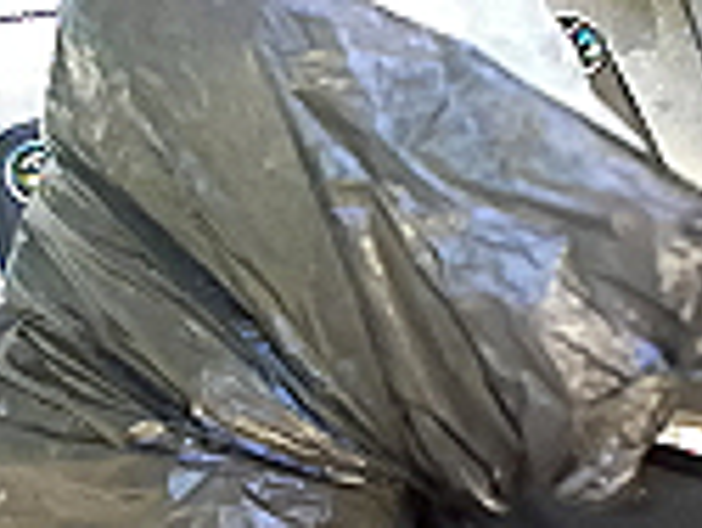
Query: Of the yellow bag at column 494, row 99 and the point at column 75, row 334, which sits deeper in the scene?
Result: no yellow bag in view
